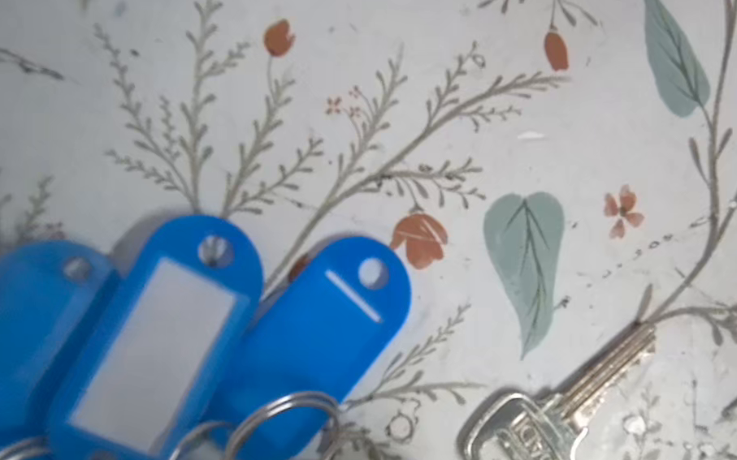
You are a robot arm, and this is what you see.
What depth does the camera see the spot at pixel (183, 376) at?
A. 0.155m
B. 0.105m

B. 0.105m

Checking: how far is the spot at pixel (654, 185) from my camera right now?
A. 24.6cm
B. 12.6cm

B. 12.6cm

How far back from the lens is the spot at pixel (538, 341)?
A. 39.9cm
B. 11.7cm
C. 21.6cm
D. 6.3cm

B. 11.7cm

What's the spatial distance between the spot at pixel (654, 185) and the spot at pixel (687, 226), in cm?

1.3cm.

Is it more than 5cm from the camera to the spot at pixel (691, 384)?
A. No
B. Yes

B. Yes

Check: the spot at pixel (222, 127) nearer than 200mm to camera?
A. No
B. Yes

B. Yes

